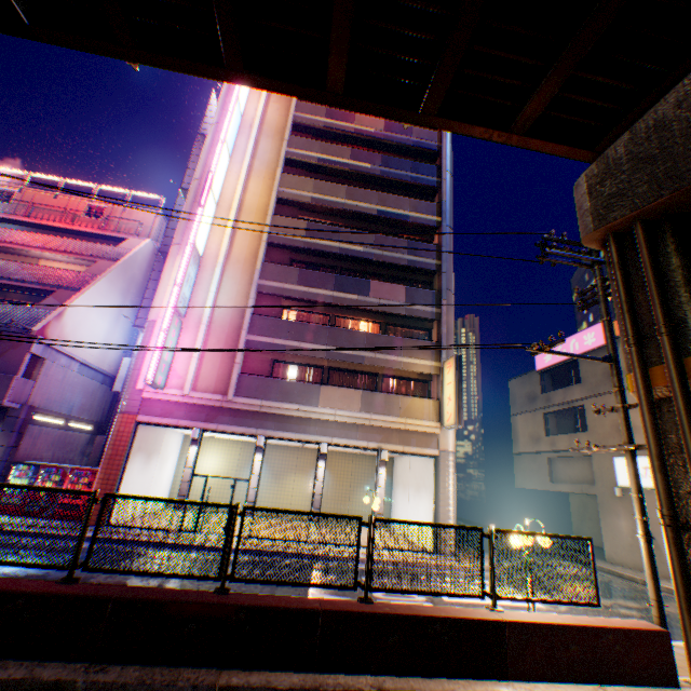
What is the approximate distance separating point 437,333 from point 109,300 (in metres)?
19.0

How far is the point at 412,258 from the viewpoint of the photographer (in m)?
20.2

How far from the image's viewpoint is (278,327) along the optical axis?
17.5 metres

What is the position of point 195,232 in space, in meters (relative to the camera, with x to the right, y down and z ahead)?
(-7.33, -5.53, 16.94)

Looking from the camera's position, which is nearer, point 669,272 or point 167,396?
point 669,272

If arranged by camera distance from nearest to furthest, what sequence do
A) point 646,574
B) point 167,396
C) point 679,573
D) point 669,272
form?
1. point 679,573
2. point 669,272
3. point 646,574
4. point 167,396

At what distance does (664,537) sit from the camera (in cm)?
488

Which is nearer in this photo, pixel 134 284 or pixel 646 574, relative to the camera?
pixel 646 574

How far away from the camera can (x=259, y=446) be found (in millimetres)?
15797

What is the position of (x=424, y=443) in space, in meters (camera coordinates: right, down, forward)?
(3.89, 4.79, 16.95)

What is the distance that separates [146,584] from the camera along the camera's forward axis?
8883mm

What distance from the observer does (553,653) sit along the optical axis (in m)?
5.54

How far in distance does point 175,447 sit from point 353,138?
2329 centimetres

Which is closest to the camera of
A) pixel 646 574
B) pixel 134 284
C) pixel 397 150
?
pixel 646 574

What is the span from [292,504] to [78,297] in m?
16.7

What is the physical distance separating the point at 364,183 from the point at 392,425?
16208 mm

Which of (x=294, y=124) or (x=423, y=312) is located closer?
(x=423, y=312)

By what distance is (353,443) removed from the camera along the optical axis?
16.4 m

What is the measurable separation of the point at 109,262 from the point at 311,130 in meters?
15.5

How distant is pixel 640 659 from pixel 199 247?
1969cm

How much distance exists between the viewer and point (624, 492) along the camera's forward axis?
17844mm

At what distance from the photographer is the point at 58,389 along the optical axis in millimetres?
16953

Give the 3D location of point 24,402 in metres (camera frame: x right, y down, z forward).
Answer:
(-13.95, 2.46, 15.00)
